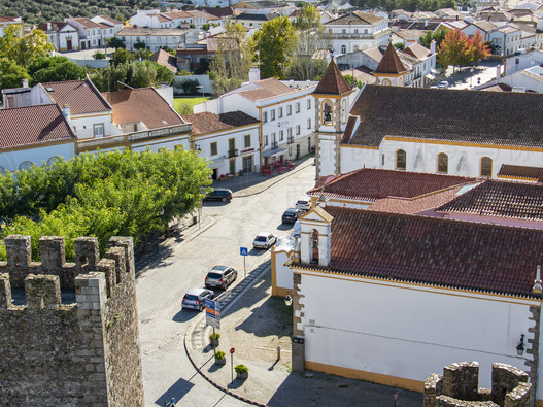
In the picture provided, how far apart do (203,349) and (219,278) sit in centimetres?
625

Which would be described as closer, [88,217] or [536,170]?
[88,217]

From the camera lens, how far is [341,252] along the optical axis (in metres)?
28.1

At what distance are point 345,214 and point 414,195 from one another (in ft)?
24.9

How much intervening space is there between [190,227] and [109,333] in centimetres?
3112

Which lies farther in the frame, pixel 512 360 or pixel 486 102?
pixel 486 102

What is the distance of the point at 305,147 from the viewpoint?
220 feet

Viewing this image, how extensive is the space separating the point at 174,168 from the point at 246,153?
1840cm

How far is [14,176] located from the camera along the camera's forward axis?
133 feet

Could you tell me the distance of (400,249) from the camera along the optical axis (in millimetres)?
27539

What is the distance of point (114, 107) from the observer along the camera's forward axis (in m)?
54.9

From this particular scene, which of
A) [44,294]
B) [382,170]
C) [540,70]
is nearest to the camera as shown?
[44,294]

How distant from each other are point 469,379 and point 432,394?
0.86 metres

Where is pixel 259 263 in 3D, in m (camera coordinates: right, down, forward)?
(-0.66, 3.22, 40.51)

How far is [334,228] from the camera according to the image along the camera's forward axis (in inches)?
1139

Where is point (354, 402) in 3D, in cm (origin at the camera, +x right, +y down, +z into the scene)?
(301, 714, 2710)

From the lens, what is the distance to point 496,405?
1458 centimetres

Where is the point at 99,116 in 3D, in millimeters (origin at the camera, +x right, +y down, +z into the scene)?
(-11734, -5920, 50725)

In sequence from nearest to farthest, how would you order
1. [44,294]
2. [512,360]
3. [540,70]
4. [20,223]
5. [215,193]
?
1. [44,294]
2. [512,360]
3. [20,223]
4. [215,193]
5. [540,70]

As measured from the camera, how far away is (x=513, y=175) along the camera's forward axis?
3943cm

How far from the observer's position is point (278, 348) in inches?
1223

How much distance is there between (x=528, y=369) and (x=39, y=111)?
114 ft

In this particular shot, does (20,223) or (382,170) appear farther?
(382,170)
